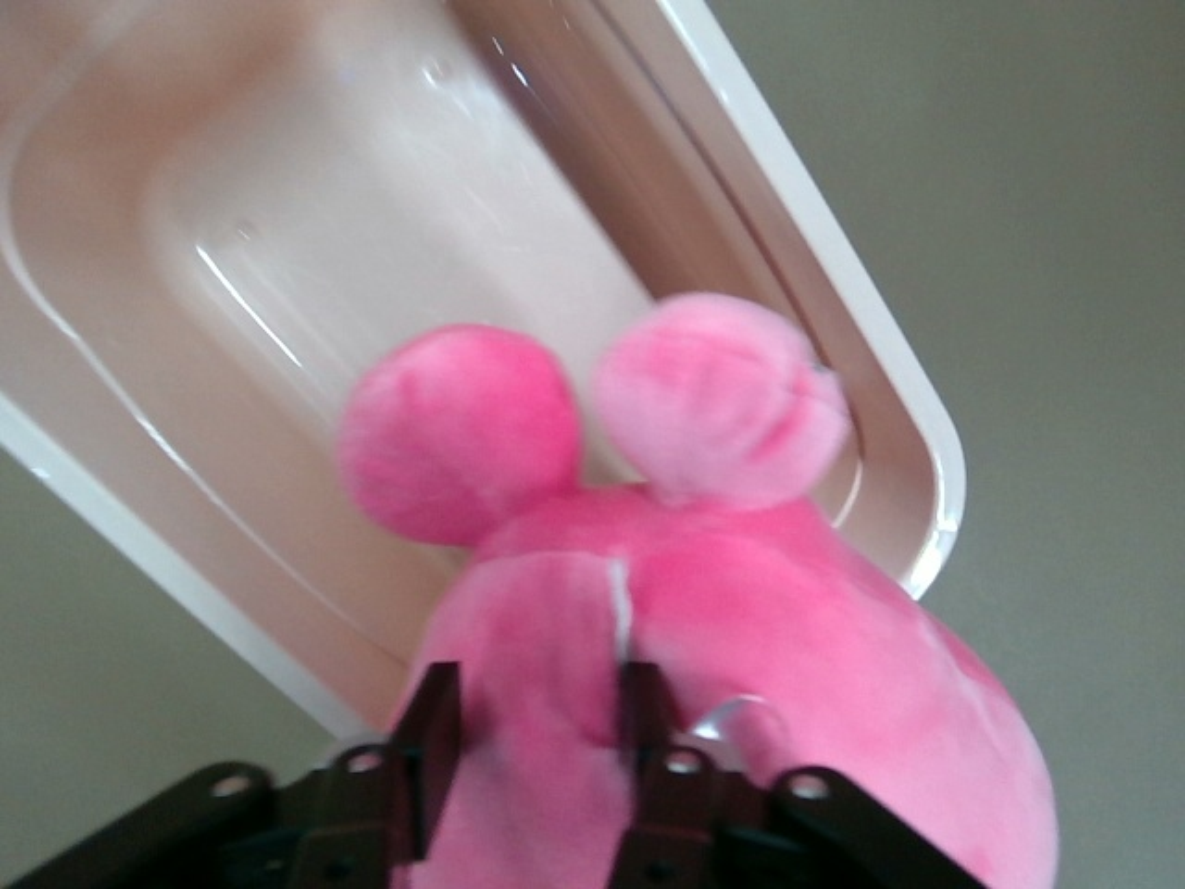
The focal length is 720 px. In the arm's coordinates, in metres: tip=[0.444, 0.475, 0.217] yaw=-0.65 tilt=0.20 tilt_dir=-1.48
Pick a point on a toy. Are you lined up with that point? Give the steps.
Toy: pixel (710, 573)
Where the gripper would land: (550, 708)
Offset right in the picture ~ 0.037 m
Offset up in the picture ~ 0.028 m
Picture right, in the arm's axes = (cos(yaw), sin(yaw)) = (cos(-0.65), sin(-0.65)) = (0.796, -0.605)
Picture up, in the arm's axes = (-sin(yaw), cos(yaw)) = (0.605, 0.796)
Move = offset right * picture right + offset up * picture up = 0.037 * (0.796, -0.605) + 0.028 * (0.605, 0.796) = (0.046, 0.000) m
New position = tip + move = (0.444, 0.475) + (0.046, 0.000) = (0.490, 0.475) m
Length of the move = sqrt(0.046**2 + 0.000**2) = 0.046 m
Lined up (within 0.02 m)? 0.046 >= 0.02, so no
